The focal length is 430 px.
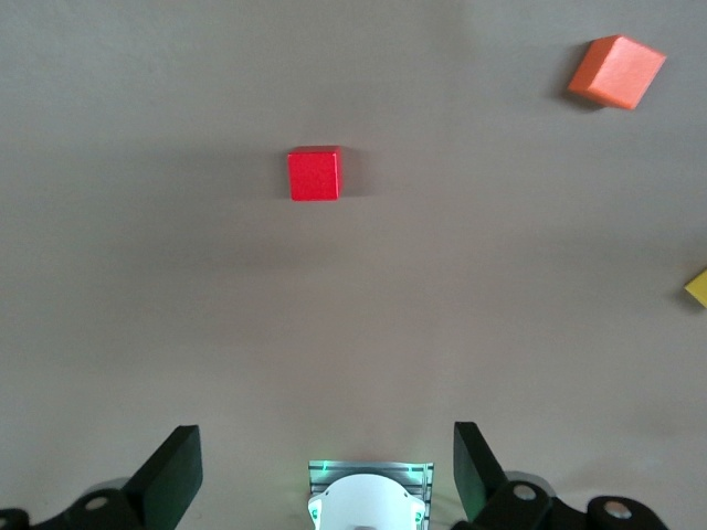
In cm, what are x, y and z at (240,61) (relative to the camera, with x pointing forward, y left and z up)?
(43.0, 11.8, 21.1)

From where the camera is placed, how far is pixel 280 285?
0.536 m

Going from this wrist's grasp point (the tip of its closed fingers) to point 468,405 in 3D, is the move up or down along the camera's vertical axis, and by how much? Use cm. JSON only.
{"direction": "down", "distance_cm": 13.1}

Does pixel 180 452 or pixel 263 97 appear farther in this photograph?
pixel 263 97

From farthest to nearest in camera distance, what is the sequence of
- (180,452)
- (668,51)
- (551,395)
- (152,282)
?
(551,395) > (152,282) > (668,51) > (180,452)

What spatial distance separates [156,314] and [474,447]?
0.524 m

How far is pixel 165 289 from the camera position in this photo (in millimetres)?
543

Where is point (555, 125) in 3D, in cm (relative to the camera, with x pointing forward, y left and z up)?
(44.6, -20.8, 15.2)

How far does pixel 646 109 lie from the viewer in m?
0.438

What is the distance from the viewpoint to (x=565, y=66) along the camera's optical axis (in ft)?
1.388

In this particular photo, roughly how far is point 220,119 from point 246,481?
0.556 m

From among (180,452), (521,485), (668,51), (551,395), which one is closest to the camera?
(521,485)

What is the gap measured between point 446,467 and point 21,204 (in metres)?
0.677

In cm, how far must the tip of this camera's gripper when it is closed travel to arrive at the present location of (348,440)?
51.4

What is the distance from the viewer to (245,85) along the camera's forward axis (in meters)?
0.440

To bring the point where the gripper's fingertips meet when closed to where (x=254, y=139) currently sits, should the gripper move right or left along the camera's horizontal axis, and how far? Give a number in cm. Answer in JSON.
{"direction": "left", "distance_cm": 10.1}

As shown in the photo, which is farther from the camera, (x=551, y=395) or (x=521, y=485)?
(x=551, y=395)

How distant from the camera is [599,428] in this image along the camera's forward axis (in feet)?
2.027

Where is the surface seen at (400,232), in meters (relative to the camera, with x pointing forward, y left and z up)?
(0.501, -0.051, 0.044)

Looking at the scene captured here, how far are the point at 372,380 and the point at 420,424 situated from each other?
10.6 centimetres

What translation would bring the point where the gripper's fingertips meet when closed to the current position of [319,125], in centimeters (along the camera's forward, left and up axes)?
(29.0, 2.9, 21.6)

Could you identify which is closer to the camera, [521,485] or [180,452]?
[521,485]

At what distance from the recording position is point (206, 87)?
442 mm

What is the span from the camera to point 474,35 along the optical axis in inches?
16.31

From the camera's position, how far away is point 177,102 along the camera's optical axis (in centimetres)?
44.8

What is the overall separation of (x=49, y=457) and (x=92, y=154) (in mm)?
515

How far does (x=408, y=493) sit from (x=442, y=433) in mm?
139
